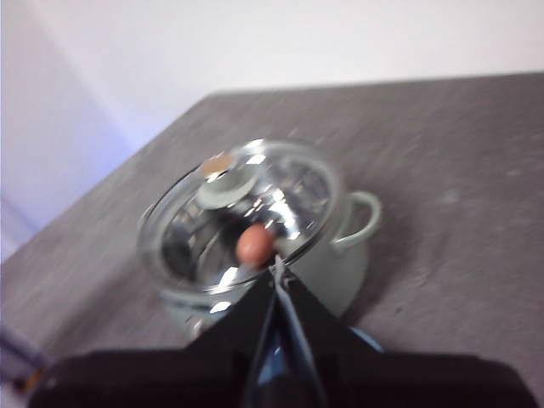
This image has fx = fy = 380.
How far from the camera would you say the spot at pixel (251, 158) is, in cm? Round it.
50 cm.
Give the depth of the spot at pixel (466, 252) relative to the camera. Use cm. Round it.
The depth is 44 cm.
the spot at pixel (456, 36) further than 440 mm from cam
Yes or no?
Yes.
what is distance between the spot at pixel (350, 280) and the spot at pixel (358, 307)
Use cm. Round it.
It's about 5 cm.
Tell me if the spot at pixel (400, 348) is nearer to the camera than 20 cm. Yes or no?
No.
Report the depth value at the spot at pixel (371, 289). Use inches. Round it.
That's 18 in.
